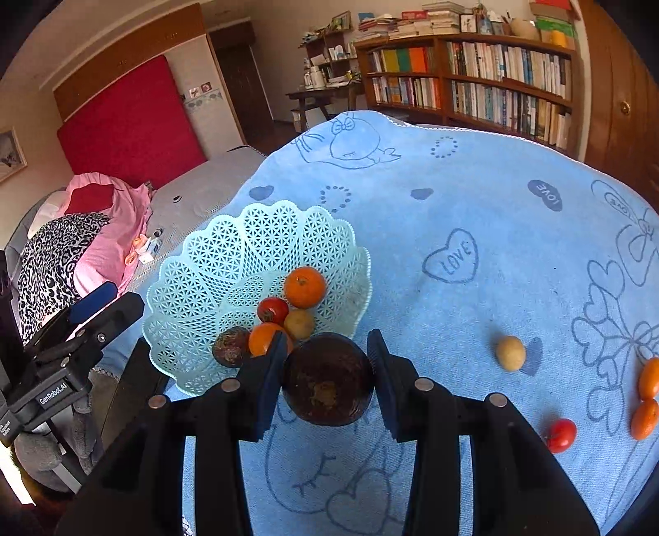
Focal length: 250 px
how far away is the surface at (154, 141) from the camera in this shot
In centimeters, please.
226.3 cm

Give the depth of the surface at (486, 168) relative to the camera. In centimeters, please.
34.1 cm

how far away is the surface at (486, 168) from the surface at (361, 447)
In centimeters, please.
42.4 cm

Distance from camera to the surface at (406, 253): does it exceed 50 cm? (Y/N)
N

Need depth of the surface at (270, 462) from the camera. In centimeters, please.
14.4 cm

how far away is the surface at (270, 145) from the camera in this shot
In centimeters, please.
332.3 cm

